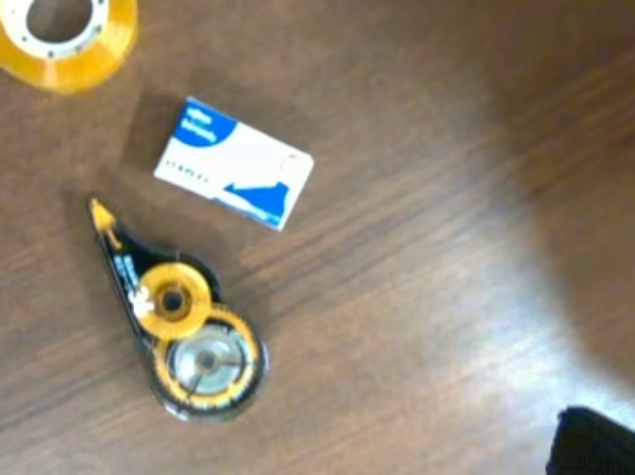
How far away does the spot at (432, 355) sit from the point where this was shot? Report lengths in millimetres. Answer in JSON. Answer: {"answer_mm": 262}
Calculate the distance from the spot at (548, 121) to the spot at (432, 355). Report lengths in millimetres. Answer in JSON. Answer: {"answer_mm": 112}
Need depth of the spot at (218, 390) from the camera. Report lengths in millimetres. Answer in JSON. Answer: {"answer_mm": 229}
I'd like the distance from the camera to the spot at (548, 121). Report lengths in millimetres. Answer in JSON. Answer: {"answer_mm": 262}
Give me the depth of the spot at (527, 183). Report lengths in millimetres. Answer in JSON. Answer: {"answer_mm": 263}
